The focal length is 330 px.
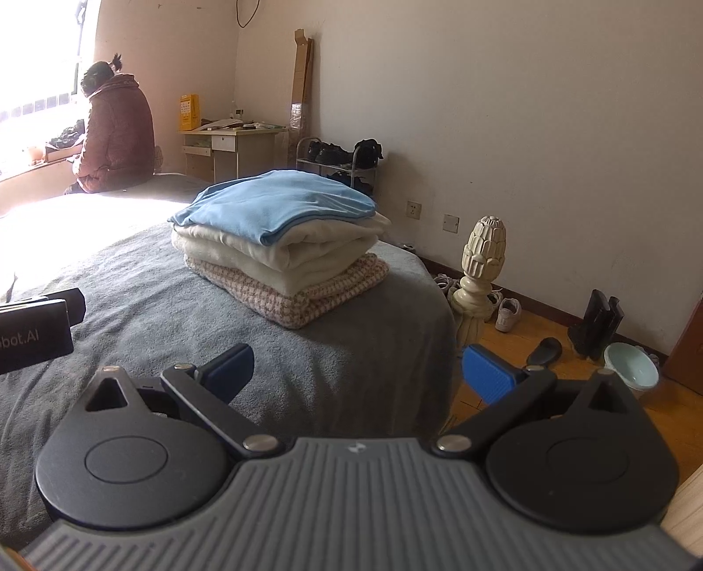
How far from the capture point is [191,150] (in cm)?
205.7

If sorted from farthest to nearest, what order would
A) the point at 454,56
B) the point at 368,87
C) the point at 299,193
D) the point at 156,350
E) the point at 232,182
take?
the point at 368,87
the point at 454,56
the point at 232,182
the point at 299,193
the point at 156,350

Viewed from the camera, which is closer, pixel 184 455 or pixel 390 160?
pixel 184 455

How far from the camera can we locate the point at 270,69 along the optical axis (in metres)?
2.043

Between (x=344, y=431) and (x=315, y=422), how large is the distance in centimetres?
4.6

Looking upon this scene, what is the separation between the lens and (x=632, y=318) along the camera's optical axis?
1.263 metres

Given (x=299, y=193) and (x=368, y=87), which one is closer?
(x=299, y=193)

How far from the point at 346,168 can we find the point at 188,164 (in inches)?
52.13

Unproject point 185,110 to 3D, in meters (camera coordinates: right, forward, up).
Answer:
(-1.279, 1.974, 1.193)

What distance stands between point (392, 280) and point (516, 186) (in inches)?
47.37

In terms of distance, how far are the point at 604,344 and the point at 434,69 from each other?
5.268 feet

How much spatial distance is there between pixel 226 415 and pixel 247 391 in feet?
0.976

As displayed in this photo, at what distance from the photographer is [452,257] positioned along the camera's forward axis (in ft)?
5.842

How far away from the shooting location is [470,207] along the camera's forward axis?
1624 mm

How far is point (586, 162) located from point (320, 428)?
156.5 cm

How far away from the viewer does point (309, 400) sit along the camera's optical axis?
34.2 cm

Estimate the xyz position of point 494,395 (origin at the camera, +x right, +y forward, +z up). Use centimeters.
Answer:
(4.6, 9.9, -4.2)

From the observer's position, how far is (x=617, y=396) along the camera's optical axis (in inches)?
2.55

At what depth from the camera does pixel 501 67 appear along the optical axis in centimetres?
126.2

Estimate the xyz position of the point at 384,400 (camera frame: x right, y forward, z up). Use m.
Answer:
(0.034, 0.410, -0.170)

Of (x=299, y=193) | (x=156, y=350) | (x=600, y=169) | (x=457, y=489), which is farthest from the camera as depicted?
(x=600, y=169)

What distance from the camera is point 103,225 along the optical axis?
733 mm

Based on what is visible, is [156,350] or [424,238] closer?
[156,350]
